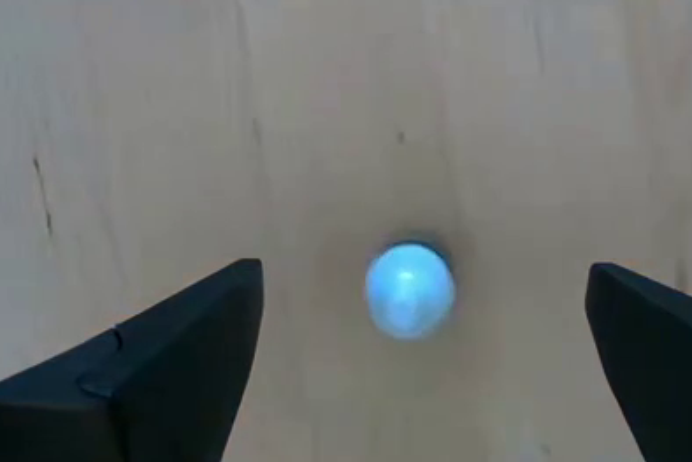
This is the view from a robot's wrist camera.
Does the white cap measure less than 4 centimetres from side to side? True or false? True.
